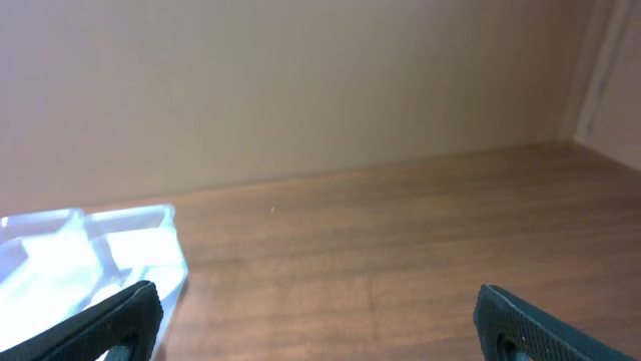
The 3D distance between the point at column 587, row 344 and the point at column 433, row 333 comes to 298 mm.
Of the pair the point at column 433, row 333 and the point at column 587, row 344, the one farther out is the point at column 433, row 333.
The estimated depth of the point at column 625, row 226 from the camera is 428 mm.
In the depth comparison of the point at column 172, row 256 and the point at column 426, row 75, the closer one is the point at column 172, row 256.
Measured from the camera, the point at column 423, row 154 is 662 mm away.
The depth of the point at column 37, row 229 is 441 mm.
